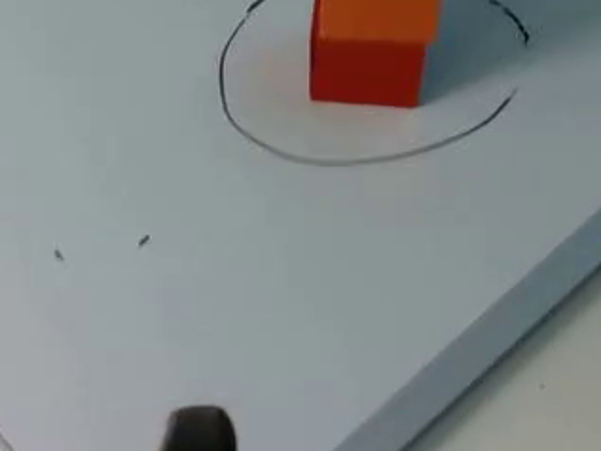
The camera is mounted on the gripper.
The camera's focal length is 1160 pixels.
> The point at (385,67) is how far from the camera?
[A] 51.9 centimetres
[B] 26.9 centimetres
A
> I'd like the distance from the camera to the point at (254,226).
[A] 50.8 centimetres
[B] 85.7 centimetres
A
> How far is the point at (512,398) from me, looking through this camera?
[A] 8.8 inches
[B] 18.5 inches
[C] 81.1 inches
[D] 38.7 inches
B
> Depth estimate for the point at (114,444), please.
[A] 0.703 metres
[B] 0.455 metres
B
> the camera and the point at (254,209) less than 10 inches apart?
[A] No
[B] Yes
A
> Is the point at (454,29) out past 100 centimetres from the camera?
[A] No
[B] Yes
A
